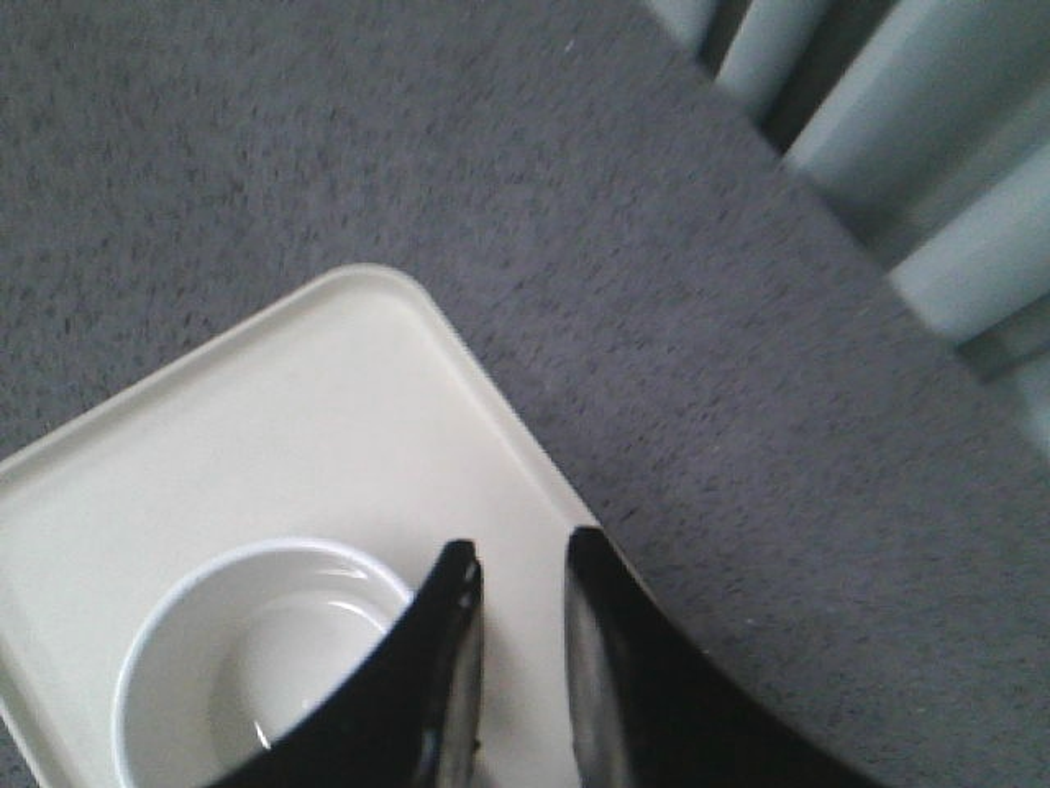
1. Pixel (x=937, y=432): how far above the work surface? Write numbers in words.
zero centimetres
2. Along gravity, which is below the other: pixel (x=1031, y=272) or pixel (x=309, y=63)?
pixel (x=309, y=63)
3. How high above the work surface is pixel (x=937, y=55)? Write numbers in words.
nine centimetres
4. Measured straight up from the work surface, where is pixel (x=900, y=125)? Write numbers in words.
five centimetres
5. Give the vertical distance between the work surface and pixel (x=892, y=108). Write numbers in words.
five centimetres
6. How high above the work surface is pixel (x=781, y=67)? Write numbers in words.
two centimetres
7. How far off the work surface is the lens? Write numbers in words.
thirty-five centimetres
